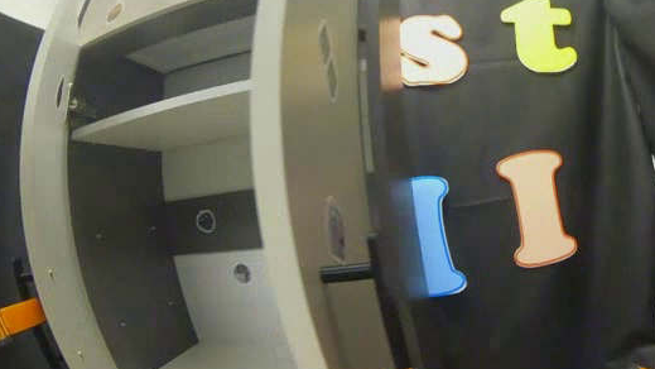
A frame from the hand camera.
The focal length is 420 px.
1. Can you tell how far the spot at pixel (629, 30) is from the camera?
Approximately 76.8 cm.
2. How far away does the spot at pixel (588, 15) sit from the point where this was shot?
Approximately 89.2 cm.
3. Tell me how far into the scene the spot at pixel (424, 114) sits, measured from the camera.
Approximately 94.7 cm.
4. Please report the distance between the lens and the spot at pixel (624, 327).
Approximately 75.8 cm.
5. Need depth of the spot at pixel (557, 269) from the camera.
Approximately 85.2 cm.
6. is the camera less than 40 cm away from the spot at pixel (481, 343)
No.
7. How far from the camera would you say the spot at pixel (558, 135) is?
Approximately 87.8 cm.
